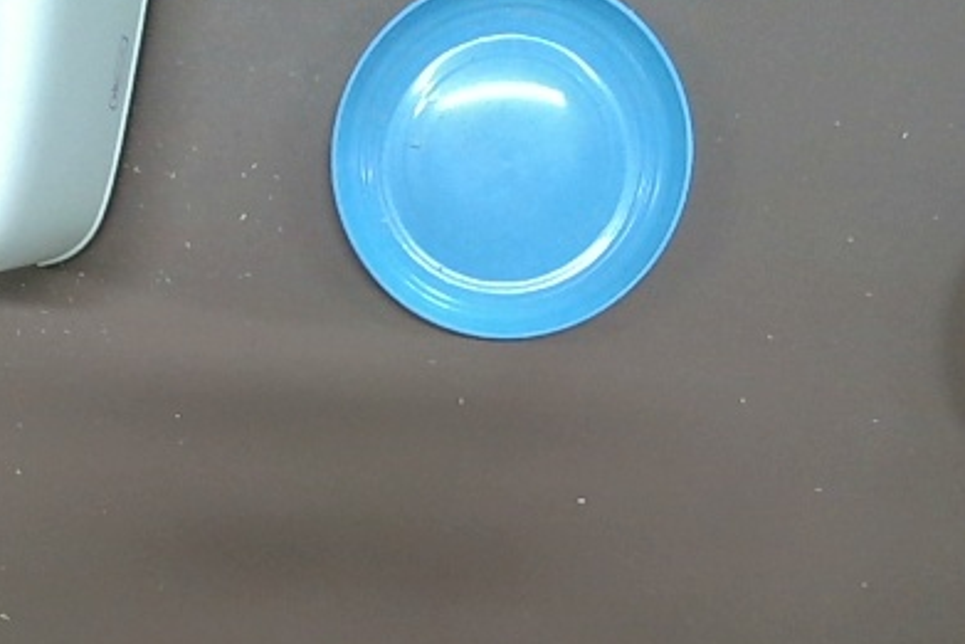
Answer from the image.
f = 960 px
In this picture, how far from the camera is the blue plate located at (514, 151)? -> 542 mm
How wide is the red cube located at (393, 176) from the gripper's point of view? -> No red cube in view
